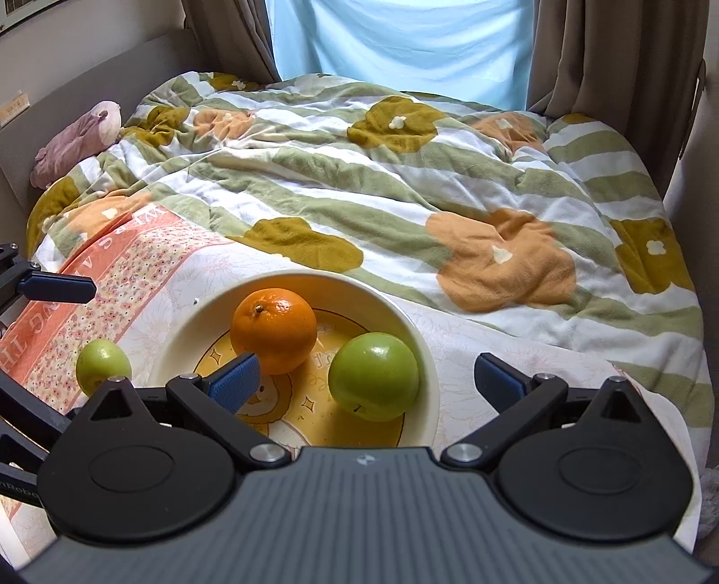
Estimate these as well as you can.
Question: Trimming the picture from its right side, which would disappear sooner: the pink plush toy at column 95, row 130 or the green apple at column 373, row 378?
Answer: the green apple

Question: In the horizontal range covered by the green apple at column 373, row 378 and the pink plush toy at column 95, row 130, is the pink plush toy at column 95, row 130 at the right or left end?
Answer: left

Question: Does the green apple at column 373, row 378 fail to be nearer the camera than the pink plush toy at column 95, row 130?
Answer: no

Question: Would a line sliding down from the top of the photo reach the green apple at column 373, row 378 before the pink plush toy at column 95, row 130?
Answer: no

